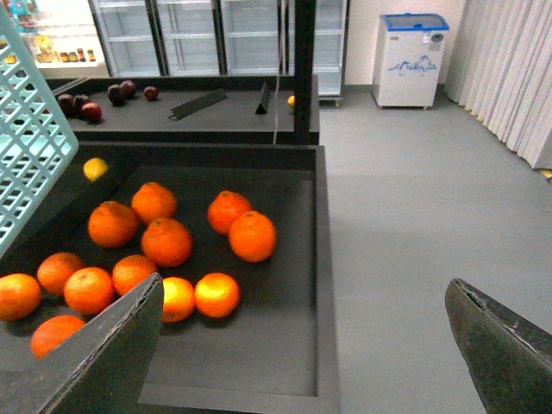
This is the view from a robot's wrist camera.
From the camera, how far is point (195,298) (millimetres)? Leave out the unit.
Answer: 580
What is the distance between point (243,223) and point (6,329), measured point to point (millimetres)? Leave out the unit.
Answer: 432
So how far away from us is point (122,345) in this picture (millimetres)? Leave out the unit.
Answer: 76
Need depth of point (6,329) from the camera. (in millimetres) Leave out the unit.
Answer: 563
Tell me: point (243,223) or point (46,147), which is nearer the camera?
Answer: point (46,147)
